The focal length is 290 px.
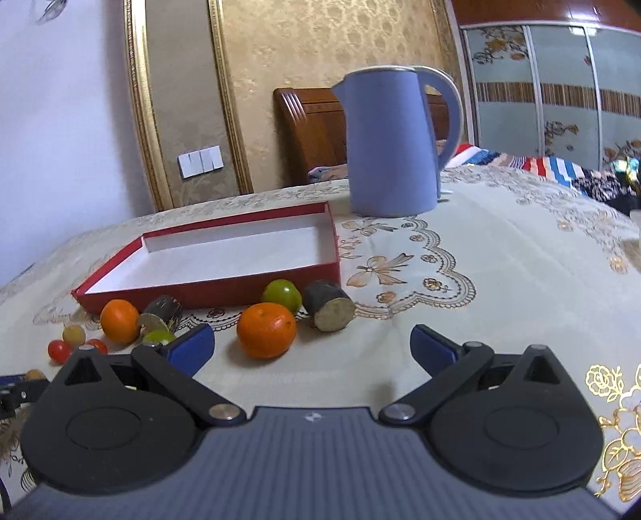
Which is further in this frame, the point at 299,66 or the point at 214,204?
the point at 299,66

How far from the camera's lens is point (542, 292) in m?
0.210

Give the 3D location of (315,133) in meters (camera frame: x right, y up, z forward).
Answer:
(0.017, 0.558, 1.322)

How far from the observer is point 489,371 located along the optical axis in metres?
0.074

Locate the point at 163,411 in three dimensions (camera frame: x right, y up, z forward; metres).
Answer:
(-0.032, -0.034, 0.052)

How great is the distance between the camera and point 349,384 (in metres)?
0.177

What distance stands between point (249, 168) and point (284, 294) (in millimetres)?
1122

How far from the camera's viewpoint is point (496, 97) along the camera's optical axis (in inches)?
104.06

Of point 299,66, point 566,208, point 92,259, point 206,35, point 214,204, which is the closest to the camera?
point 566,208

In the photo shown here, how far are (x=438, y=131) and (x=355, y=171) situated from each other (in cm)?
200.7

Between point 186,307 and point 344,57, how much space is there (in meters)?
1.726

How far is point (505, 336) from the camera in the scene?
0.181 m

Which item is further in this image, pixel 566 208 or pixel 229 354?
pixel 566 208

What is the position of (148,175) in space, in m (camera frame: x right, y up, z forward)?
(-0.591, 0.283, 0.938)

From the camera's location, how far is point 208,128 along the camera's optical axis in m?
1.057

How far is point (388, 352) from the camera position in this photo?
0.196 meters

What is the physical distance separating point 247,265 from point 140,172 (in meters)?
0.930

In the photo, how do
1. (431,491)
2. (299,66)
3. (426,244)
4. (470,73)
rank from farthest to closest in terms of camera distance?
(470,73)
(299,66)
(426,244)
(431,491)

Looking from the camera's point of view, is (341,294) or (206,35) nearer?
(341,294)

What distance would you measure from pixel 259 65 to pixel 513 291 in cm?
137.4

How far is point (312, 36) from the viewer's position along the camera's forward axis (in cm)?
130.4

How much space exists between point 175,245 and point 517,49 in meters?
3.768

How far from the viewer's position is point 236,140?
1136mm
